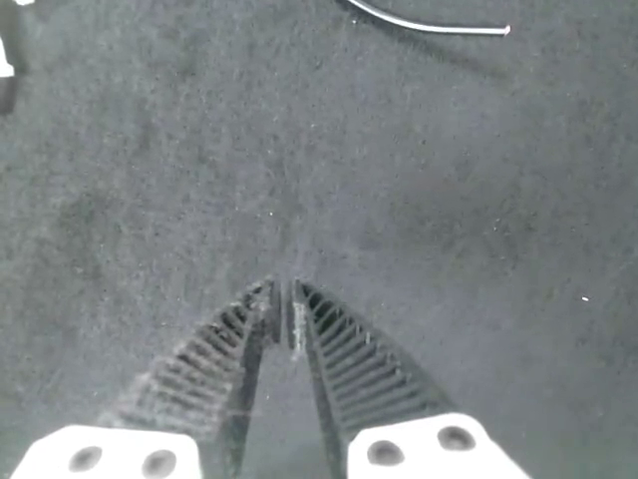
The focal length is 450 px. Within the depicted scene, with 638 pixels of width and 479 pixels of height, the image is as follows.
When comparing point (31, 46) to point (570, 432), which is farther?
point (570, 432)

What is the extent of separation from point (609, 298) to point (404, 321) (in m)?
0.091

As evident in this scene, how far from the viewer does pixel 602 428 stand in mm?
208

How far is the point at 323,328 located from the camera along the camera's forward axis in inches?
4.25

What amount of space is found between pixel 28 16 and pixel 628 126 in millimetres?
243

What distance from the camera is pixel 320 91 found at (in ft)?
0.595

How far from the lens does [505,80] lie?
18.3 centimetres

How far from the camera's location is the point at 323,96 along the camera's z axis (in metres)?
0.182

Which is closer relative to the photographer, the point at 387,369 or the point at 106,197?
the point at 387,369

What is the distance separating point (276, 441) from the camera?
0.665 feet

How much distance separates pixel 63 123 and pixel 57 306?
2.98 inches

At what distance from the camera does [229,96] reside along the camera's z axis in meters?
0.180

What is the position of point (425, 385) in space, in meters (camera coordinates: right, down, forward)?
(0.022, 0.030, 0.088)

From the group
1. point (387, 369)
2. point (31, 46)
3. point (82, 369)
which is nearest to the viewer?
point (387, 369)

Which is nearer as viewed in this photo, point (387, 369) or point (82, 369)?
point (387, 369)

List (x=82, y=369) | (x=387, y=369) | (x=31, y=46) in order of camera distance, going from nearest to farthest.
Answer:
(x=387, y=369)
(x=31, y=46)
(x=82, y=369)

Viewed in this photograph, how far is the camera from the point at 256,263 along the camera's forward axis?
19.1 centimetres

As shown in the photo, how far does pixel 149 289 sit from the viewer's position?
0.191 metres

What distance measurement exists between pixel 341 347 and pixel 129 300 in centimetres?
12.4

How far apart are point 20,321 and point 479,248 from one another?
19.7cm

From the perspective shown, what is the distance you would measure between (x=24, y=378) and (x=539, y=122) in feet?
0.798

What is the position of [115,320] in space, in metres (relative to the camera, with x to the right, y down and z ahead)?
(-0.084, 0.037, 0.193)

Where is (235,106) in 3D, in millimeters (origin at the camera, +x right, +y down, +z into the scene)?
(-31, -50, 181)
